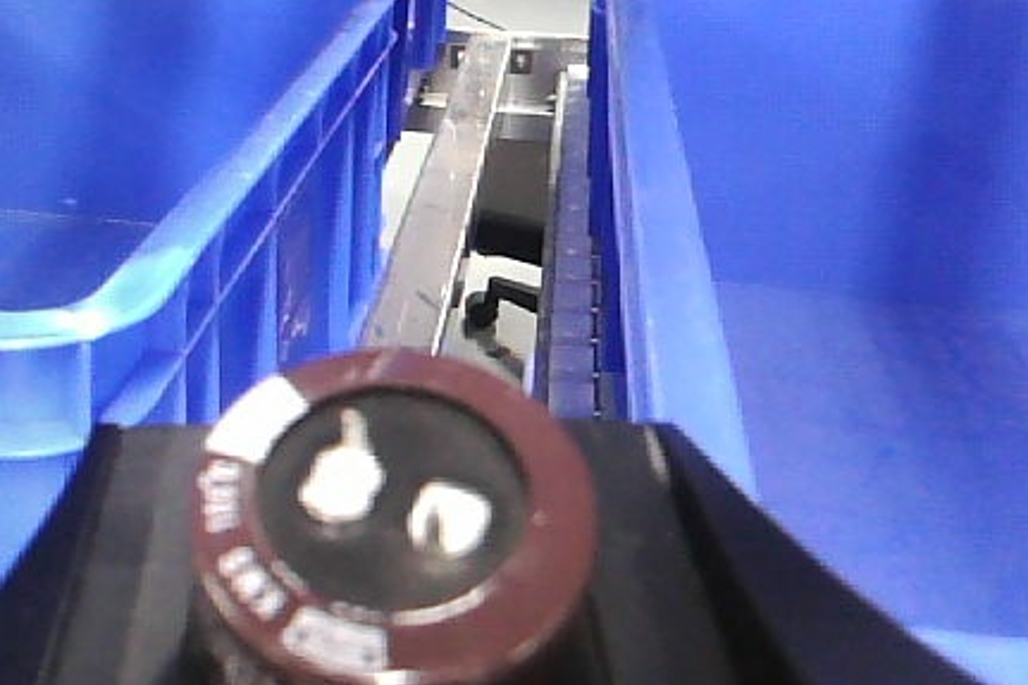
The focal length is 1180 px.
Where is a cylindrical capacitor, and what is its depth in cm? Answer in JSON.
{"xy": [394, 519], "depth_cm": 8.6}
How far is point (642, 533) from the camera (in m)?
0.097
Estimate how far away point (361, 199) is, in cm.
55.7
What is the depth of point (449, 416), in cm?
9.4
